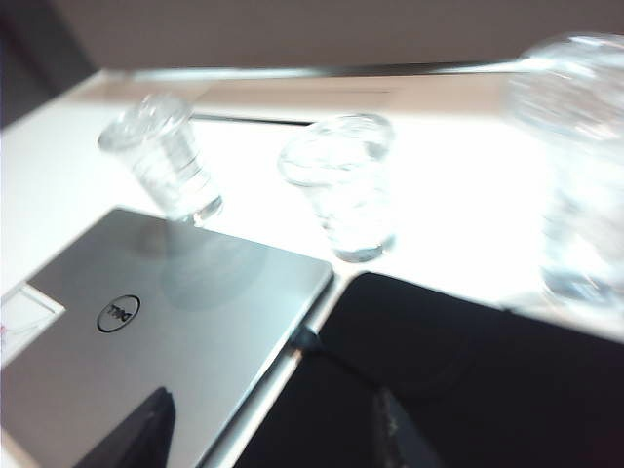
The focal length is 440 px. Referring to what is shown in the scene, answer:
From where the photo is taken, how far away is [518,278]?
32.4 cm

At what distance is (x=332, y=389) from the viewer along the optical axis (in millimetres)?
294

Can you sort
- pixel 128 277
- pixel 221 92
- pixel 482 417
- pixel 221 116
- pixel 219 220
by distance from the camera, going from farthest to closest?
pixel 221 92 → pixel 221 116 → pixel 219 220 → pixel 128 277 → pixel 482 417

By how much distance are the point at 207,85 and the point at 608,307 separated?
732 mm

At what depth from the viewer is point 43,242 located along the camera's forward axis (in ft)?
1.824

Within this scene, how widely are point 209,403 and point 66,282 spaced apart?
9.52 inches

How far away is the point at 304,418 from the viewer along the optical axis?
11.19 inches

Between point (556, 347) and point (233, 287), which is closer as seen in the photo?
point (556, 347)

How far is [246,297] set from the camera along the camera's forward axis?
359 mm

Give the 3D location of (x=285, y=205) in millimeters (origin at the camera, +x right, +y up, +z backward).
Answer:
(-35, 29, -472)

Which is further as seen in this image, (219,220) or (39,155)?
(39,155)

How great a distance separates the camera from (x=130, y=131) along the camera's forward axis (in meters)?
0.418

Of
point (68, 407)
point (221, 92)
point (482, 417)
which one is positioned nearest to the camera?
point (482, 417)

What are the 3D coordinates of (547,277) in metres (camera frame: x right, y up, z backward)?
(0.163, -0.032, -0.316)

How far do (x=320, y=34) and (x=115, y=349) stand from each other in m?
0.492

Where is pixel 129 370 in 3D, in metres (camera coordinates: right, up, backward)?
(-0.142, -0.105, -0.337)

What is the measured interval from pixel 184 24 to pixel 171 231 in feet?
1.519

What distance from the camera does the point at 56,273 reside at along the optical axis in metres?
0.462

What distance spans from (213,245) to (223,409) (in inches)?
6.82

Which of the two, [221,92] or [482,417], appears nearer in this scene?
[482,417]

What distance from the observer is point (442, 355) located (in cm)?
29.1

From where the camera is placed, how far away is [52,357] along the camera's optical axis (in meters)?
0.372

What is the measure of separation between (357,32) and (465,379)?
19.08 inches
